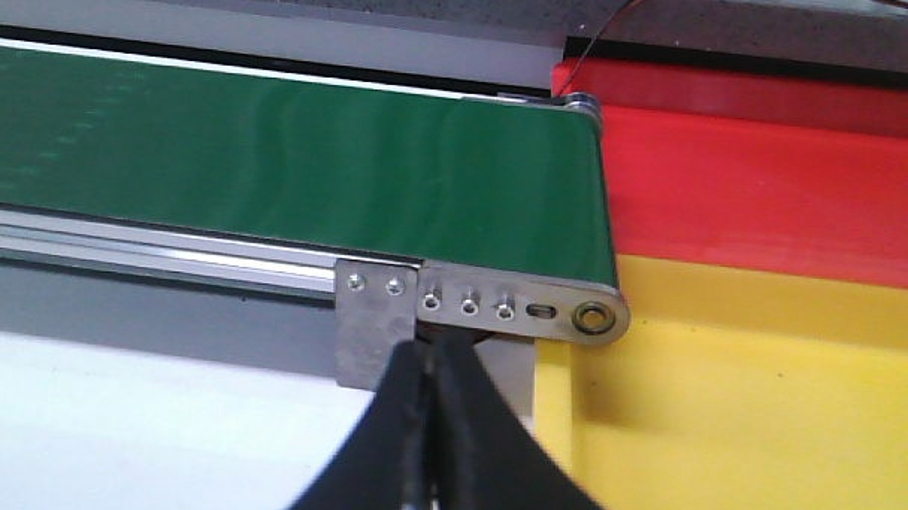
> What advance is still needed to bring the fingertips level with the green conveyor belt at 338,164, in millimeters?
230 millimeters.
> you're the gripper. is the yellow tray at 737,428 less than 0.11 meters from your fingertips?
No.
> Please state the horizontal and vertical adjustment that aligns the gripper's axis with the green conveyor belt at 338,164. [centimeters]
4.6 centimeters to the left, then 3.6 centimeters down.
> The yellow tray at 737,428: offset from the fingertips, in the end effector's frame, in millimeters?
126 millimeters to the right, then 130 millimeters down, then 160 millimeters forward.
